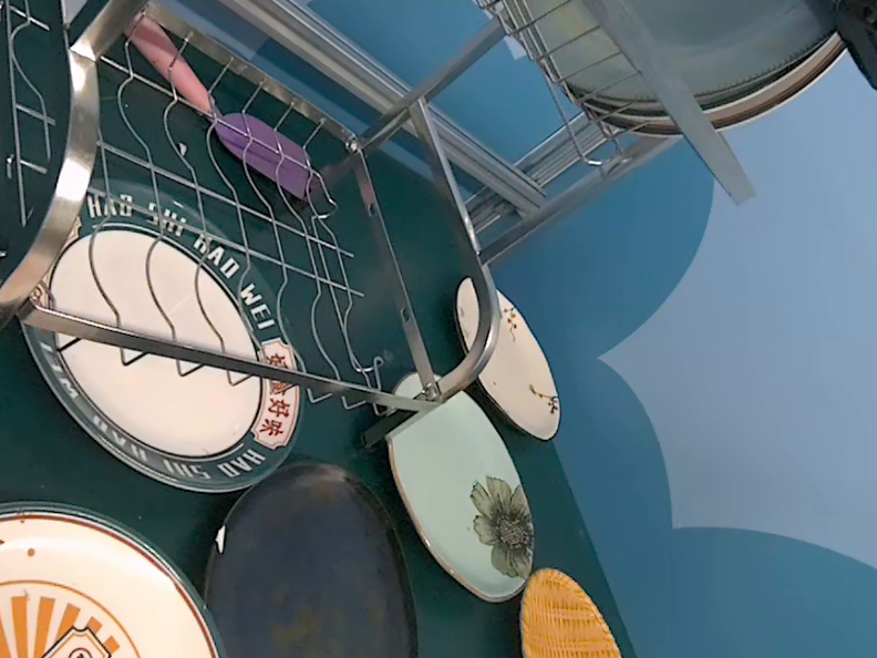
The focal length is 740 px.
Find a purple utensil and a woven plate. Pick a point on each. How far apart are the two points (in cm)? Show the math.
Purple utensil: at (247, 136), depth ≈ 61.9 cm
Woven plate: at (571, 654), depth ≈ 67.3 cm
Gap across the image ≈ 50.6 cm
Depth gap = 67.3 - 61.9 = 5.4 cm
Total distance = sqrt(gap across the image^2 + depth gap^2) = sqrt(50.6^2 + 5.4^2) = 50.9 cm
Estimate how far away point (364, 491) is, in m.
0.53
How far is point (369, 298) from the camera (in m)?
0.69
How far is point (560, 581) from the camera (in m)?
0.71
